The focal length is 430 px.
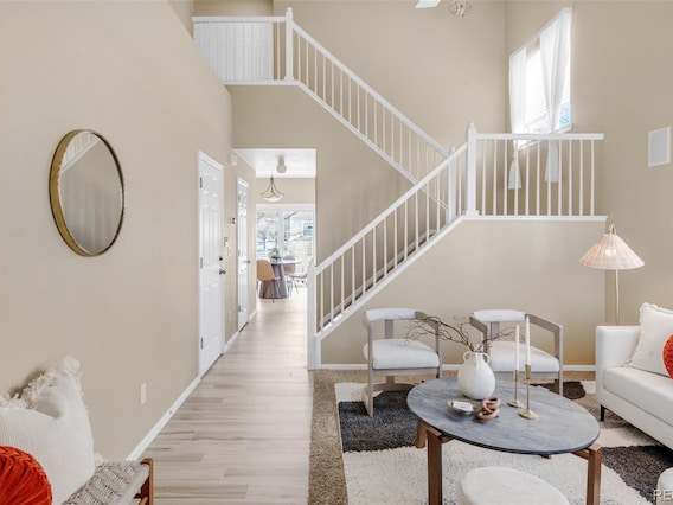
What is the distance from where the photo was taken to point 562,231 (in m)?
4.36

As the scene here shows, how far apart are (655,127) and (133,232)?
4239 mm

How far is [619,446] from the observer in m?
2.75

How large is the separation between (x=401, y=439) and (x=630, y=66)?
3.93 meters

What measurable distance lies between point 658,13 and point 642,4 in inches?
10.7

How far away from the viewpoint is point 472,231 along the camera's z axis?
4.41m

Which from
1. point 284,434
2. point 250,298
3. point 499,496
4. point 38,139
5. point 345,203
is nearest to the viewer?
point 499,496

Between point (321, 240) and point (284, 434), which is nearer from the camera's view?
point (284, 434)

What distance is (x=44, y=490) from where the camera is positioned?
123cm

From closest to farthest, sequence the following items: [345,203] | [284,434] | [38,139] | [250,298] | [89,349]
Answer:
1. [38,139]
2. [89,349]
3. [284,434]
4. [345,203]
5. [250,298]

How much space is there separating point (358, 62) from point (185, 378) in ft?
16.8

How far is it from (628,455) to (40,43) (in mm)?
3836

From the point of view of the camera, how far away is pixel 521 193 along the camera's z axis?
5.96 metres

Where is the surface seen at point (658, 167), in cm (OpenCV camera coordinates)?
(277, -73, 362)

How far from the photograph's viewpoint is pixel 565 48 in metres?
4.88

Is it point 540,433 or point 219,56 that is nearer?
point 540,433

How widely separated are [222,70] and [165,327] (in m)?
3.87

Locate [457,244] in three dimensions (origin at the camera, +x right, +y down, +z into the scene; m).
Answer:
(1.25, -0.08, 4.41)

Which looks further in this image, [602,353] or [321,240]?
[321,240]

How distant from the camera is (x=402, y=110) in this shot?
6.60 m

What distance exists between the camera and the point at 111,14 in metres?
2.51

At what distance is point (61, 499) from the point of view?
58.8 inches

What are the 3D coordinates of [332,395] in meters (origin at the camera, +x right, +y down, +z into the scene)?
(-0.03, 1.25, 3.78)
